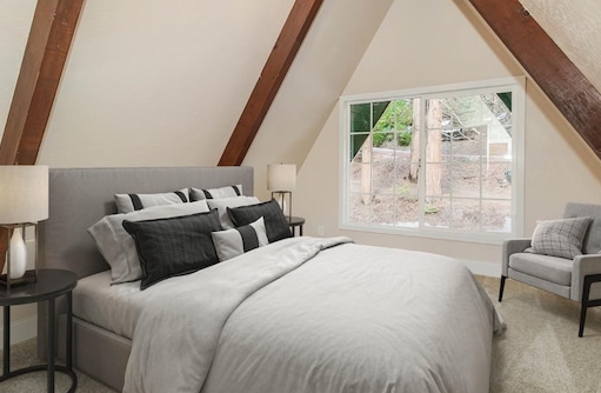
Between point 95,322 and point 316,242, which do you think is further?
point 316,242

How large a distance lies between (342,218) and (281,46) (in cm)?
235

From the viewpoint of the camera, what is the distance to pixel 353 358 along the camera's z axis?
4.42ft

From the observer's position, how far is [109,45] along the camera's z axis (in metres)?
2.26

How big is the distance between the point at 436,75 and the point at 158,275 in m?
3.46

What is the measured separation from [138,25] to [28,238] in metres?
1.52

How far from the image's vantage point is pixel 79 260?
2.43 m

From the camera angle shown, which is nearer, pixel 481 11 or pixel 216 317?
pixel 216 317

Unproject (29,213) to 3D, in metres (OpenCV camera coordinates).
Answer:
(-1.29, 0.08, 1.96)

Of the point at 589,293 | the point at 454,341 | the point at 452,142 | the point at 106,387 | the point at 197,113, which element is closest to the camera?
the point at 454,341

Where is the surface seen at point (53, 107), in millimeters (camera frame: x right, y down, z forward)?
(-1338, -484, 2202)

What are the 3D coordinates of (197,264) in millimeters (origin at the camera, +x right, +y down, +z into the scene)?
(-573, 373, 2269)

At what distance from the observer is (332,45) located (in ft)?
13.0

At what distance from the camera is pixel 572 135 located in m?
3.57

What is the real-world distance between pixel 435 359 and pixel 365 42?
12.7ft

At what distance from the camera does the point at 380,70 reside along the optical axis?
455 centimetres

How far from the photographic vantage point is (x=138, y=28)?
232cm

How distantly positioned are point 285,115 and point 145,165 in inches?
58.3

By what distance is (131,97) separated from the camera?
2.62m

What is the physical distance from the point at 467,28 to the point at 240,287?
3.61 meters

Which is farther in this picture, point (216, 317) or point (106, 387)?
point (106, 387)

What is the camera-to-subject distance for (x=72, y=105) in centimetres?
234

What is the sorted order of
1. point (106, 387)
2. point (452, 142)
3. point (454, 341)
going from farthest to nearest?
point (452, 142) > point (106, 387) > point (454, 341)
